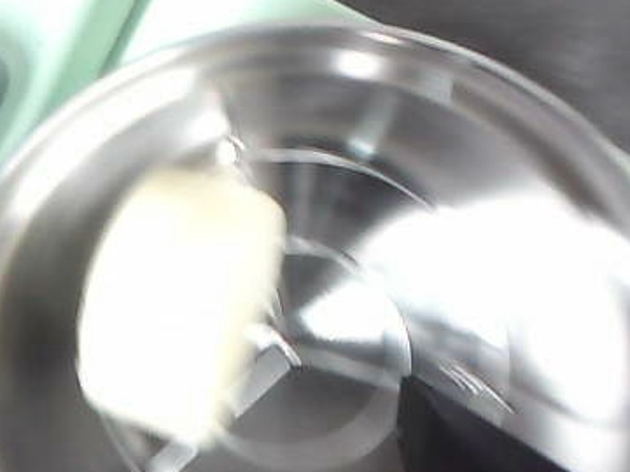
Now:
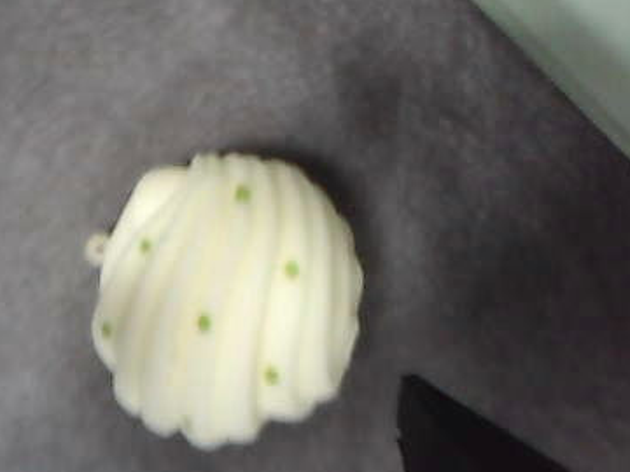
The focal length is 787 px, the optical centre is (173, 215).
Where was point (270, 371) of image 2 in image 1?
out of view
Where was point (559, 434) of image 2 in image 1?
out of view
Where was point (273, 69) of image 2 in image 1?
out of view
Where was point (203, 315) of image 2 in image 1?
out of view
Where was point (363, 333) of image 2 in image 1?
out of view
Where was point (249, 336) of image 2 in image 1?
out of view
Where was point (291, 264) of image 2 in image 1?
out of view
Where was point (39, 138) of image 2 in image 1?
out of view
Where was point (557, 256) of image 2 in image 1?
out of view
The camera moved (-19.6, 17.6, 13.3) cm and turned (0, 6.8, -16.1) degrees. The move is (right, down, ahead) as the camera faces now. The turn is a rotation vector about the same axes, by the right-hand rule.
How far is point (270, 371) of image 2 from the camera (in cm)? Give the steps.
In image 1: out of view, so can't triangulate
Depth ≈ 15.0 cm
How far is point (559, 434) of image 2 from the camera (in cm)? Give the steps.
In image 1: out of view, so can't triangulate
Depth ≈ 17.2 cm
